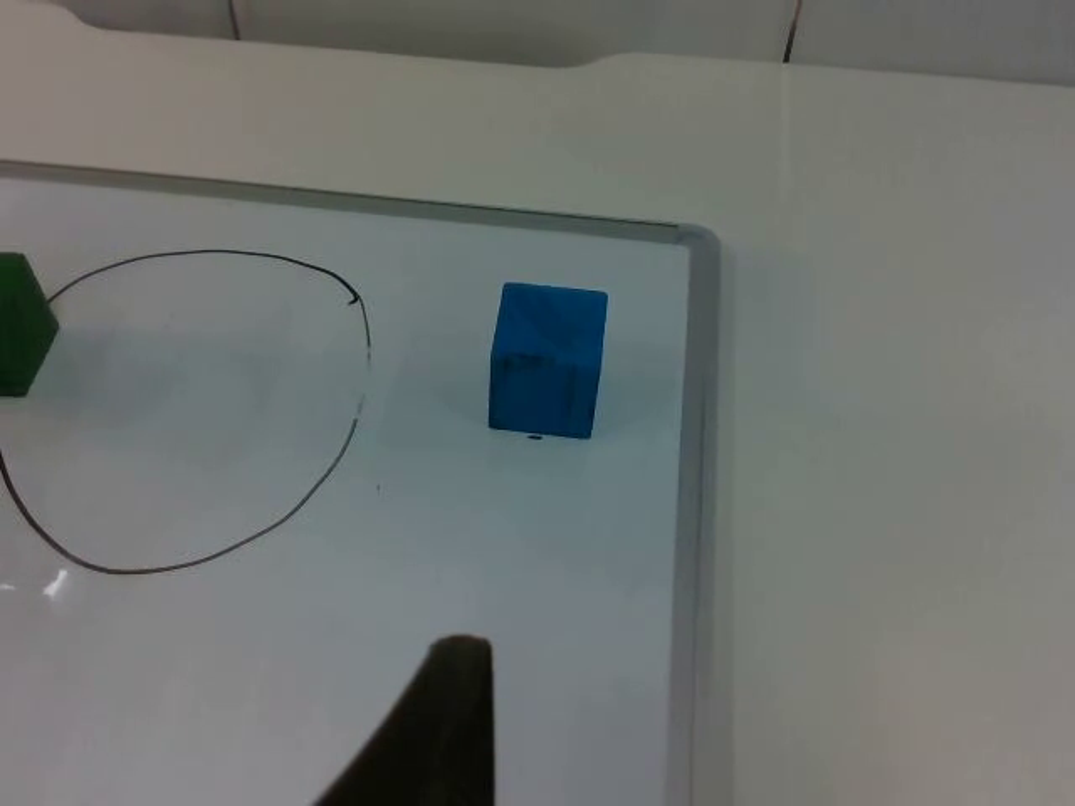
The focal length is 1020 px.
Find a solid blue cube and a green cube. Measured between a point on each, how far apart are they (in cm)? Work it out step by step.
Solid blue cube: at (550, 328), depth ≈ 45.6 cm
Green cube: at (27, 323), depth ≈ 48.9 cm
Offset across the image ≈ 24.7 cm
Depth offset = 48.9 − 45.6 = 3.3 cm
Total distance = √(offset across the image² + depth offset²) = √(24.7² + 3.3²) = 24.9 cm
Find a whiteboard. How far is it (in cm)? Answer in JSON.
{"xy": [204, 382], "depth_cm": 50.1}
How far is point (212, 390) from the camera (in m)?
0.497
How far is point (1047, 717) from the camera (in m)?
0.398
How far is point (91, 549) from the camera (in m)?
0.437
